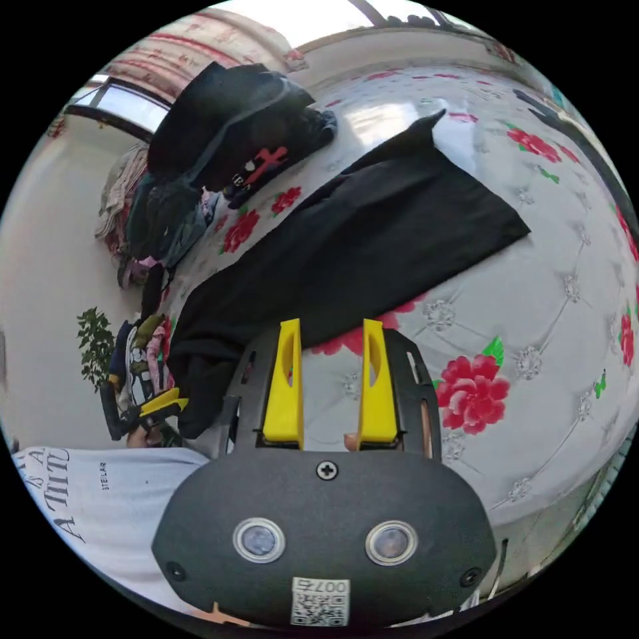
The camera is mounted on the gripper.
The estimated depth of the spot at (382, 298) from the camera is 0.204 metres.
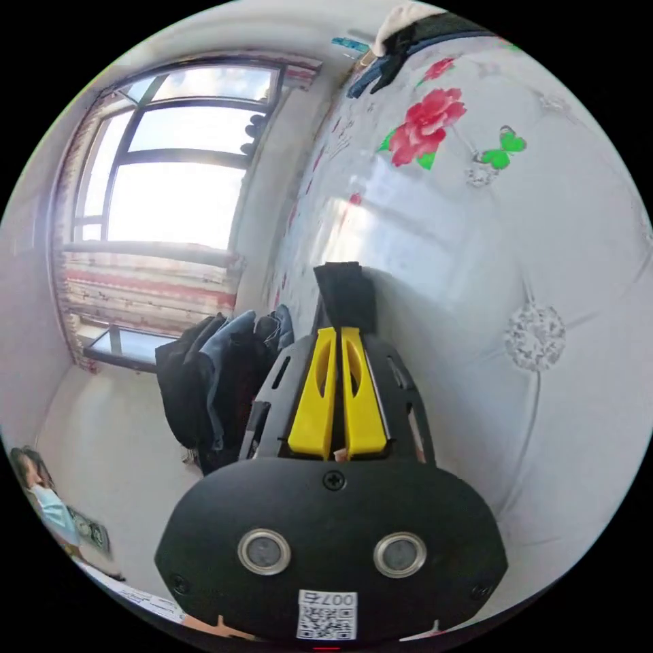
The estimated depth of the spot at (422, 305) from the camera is 0.151 metres.
